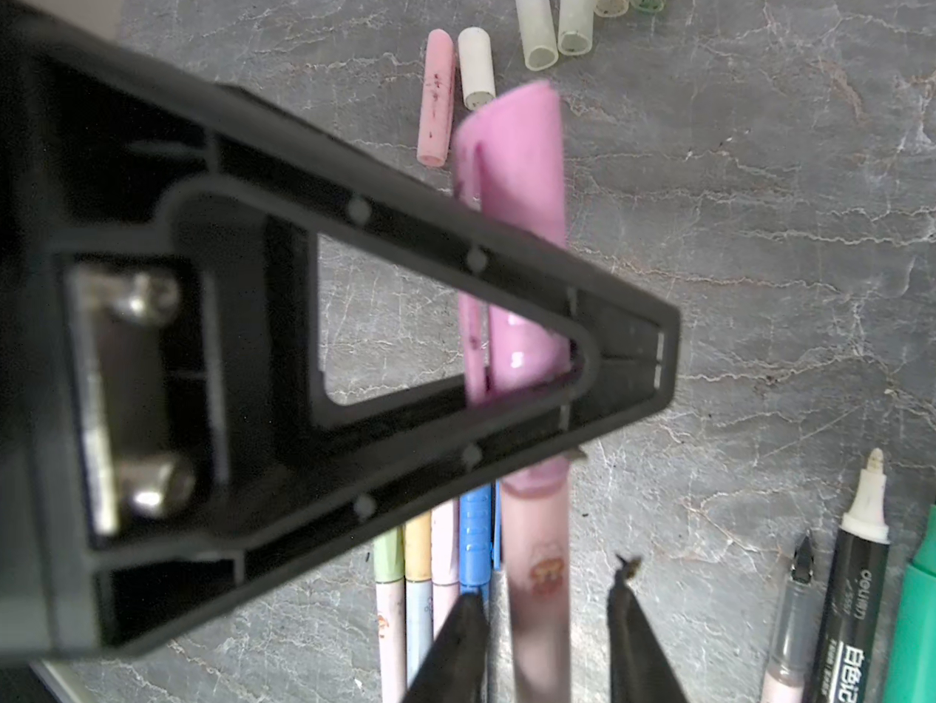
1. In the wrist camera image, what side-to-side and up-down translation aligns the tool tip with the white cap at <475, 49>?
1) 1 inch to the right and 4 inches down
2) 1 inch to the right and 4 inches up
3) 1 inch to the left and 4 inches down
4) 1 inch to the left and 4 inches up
4) 1 inch to the left and 4 inches up
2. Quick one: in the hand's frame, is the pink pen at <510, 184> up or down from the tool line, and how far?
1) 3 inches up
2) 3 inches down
1) 3 inches up
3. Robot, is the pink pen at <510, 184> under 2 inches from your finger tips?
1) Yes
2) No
2) No
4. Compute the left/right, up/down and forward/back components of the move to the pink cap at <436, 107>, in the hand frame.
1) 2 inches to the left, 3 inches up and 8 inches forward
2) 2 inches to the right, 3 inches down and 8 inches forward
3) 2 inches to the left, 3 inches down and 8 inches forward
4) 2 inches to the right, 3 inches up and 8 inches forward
1) 2 inches to the left, 3 inches up and 8 inches forward
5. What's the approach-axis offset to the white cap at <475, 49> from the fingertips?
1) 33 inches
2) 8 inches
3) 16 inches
2) 8 inches
